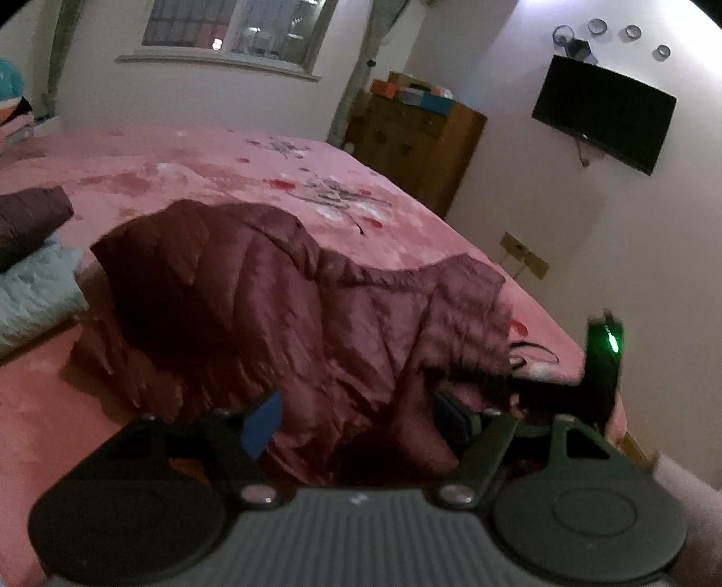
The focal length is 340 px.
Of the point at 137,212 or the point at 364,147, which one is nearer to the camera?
the point at 137,212

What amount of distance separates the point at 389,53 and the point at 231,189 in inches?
92.06

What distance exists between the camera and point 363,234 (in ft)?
2.21

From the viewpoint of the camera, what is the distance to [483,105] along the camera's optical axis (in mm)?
1621

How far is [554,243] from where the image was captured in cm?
141.6

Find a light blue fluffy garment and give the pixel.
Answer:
(32, 288)

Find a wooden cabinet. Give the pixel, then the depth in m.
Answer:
[416,144], 1.784 m

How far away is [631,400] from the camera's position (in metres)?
1.11

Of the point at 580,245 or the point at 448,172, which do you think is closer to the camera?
the point at 580,245

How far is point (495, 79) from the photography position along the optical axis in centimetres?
150.0

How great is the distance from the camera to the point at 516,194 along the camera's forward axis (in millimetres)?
1557

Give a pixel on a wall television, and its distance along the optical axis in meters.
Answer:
(604, 113), 0.968 meters

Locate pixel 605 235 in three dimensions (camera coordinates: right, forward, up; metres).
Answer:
(1.109, 1.177, 0.392)

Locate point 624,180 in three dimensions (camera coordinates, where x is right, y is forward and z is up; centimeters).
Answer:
(117.4, 104.0, 63.3)

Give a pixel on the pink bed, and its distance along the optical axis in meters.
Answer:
(225,179), 0.698 meters

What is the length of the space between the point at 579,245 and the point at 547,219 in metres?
0.22

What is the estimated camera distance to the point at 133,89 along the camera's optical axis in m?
1.50

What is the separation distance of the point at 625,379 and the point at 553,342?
39.67 inches

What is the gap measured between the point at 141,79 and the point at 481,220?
2.51 metres

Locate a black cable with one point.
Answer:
(532, 357)

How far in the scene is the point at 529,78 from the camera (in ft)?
4.31

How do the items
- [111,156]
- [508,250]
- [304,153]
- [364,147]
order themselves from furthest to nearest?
[364,147]
[508,250]
[304,153]
[111,156]
